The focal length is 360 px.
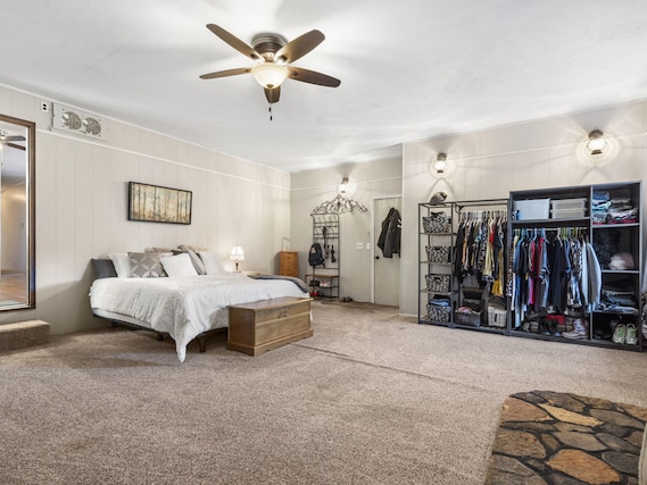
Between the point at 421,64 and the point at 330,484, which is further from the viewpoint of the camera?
the point at 421,64

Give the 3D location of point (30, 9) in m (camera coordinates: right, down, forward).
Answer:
(-2.08, -1.65, 2.45)

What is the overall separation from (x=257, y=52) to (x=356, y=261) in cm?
464

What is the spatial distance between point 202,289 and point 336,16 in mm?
2582

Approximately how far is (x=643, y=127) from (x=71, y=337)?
22.1 ft

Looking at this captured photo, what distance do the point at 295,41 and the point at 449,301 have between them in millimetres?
3763

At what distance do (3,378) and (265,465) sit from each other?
2410mm

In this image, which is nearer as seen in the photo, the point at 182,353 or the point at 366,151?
the point at 182,353

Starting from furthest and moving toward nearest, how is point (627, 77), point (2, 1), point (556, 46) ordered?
point (627, 77) > point (556, 46) > point (2, 1)

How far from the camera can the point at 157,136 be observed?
5.16 meters

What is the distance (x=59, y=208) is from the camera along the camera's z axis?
4.11 m

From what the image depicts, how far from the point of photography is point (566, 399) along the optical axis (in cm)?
228

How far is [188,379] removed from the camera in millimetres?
2776

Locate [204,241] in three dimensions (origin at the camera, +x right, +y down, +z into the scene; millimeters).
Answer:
(-1981, -19, 5842)

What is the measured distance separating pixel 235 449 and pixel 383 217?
523cm

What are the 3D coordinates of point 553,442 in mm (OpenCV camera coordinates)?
(1037, 907, 1677)

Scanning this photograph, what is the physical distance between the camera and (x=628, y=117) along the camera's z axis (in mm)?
4156

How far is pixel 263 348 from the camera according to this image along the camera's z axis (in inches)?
137

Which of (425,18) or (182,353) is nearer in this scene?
(425,18)

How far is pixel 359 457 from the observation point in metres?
1.83

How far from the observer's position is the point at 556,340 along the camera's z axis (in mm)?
4164

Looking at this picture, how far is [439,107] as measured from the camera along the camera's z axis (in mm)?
4249

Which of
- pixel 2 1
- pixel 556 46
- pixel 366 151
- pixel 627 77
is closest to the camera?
pixel 2 1
